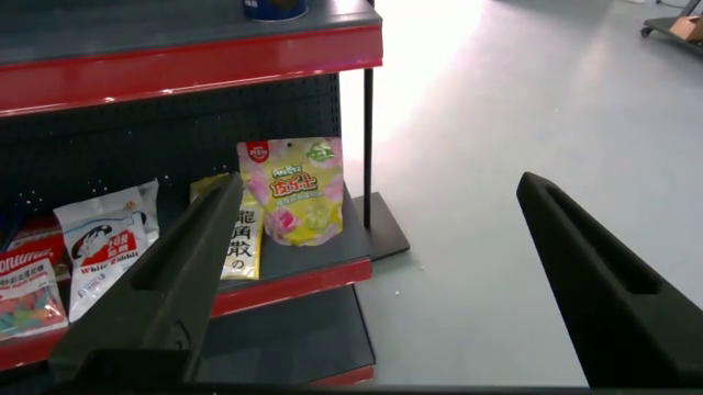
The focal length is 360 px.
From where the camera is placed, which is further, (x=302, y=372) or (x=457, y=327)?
(x=457, y=327)

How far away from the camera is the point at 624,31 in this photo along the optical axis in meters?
2.636

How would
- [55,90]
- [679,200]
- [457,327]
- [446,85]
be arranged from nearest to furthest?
1. [55,90]
2. [457,327]
3. [679,200]
4. [446,85]

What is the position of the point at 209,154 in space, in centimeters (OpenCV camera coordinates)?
(-29.8, -9.3, 76.1)

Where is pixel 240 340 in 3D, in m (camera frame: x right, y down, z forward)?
(-0.297, 0.381, 0.968)

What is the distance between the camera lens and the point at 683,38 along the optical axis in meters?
2.537

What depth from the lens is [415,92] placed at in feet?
6.685

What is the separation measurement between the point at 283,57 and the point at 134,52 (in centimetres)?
12.8

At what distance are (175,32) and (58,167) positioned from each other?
0.548 metres

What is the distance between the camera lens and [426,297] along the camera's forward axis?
4.009ft

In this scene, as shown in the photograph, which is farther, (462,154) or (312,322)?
(462,154)

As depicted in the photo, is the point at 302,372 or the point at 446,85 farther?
the point at 446,85

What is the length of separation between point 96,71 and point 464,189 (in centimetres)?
145.1

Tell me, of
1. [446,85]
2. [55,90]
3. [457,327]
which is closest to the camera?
[55,90]

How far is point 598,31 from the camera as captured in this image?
104.51 inches

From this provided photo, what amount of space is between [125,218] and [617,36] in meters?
3.247

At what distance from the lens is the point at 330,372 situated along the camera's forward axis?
92.3 centimetres

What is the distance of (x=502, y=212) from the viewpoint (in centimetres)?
148.3

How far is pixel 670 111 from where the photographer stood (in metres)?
2.058

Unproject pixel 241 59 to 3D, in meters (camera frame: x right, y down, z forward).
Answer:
(-0.102, -0.128, 0.335)

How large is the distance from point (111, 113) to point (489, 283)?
3.898 feet

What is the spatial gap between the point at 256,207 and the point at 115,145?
0.958 feet

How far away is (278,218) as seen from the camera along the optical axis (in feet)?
2.096
